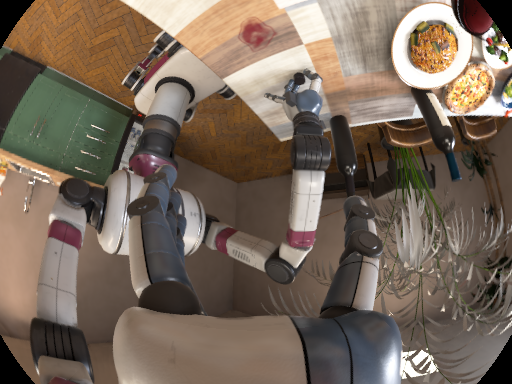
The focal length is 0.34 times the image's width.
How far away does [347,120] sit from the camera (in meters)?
0.542

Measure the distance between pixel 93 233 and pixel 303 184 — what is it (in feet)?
7.075

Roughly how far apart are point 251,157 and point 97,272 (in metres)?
2.554

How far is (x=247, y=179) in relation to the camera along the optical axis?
3.510 meters

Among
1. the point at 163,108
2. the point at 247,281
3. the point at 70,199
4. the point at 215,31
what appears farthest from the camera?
the point at 247,281

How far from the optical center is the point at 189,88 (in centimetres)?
63.6

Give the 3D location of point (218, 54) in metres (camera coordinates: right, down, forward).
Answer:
(-0.094, -0.344, 0.341)

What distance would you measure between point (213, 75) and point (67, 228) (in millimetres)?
694

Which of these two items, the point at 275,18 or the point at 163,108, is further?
the point at 163,108

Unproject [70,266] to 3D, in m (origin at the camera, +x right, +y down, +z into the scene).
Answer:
(-0.317, 0.127, 0.160)

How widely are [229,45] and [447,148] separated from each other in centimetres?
61.2

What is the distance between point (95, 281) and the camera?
1.189 metres

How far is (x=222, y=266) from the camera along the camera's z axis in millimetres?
3042

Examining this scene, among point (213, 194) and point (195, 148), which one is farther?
point (213, 194)

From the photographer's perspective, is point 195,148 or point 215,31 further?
point 195,148

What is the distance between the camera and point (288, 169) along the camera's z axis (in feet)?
9.637

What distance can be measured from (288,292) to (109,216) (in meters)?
2.973

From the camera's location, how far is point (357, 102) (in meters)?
0.464

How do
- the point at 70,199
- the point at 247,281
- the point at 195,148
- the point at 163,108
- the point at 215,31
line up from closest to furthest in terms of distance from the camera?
1. the point at 70,199
2. the point at 215,31
3. the point at 163,108
4. the point at 195,148
5. the point at 247,281

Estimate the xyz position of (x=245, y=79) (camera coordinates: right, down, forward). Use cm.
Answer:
(-3.0, -31.8, 42.8)

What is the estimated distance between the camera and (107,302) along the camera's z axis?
122.9cm

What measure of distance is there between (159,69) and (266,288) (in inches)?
128.44

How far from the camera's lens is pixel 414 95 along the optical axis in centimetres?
32.5
